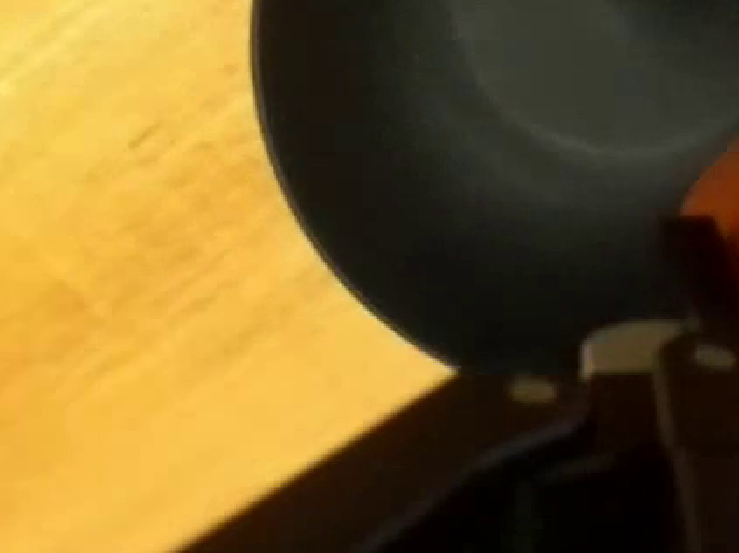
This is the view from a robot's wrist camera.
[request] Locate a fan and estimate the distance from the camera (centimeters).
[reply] This image doesn't seem to have a fan in it.
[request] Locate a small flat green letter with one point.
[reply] I'd need a view that shows the small flat green letter, and this one doesn't.
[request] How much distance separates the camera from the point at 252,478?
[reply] Approximately 41.7 centimeters
